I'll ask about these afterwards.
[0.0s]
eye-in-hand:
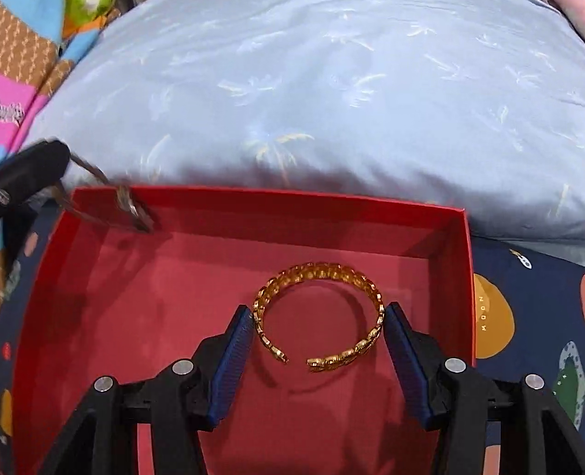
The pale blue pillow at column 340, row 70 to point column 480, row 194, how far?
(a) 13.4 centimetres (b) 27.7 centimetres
a
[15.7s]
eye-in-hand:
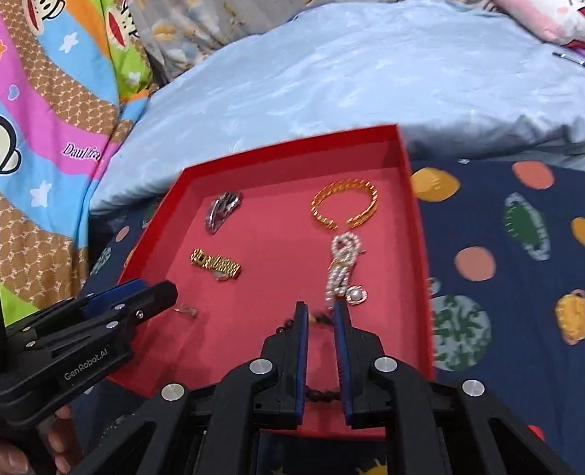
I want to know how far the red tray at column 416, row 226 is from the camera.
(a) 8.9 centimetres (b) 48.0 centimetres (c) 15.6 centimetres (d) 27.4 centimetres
c
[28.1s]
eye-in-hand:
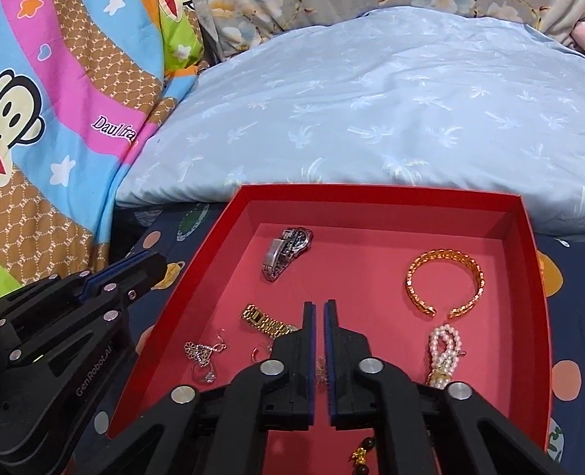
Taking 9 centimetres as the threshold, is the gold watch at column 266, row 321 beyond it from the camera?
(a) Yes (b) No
a
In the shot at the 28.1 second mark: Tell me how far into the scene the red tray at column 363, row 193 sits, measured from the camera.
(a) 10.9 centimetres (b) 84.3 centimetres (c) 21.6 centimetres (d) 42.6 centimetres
c
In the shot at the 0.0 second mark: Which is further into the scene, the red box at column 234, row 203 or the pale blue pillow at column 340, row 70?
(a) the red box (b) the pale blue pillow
b
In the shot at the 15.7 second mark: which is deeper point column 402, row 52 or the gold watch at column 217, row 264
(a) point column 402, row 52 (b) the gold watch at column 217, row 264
a
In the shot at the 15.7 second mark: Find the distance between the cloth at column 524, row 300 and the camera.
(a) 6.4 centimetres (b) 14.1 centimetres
b
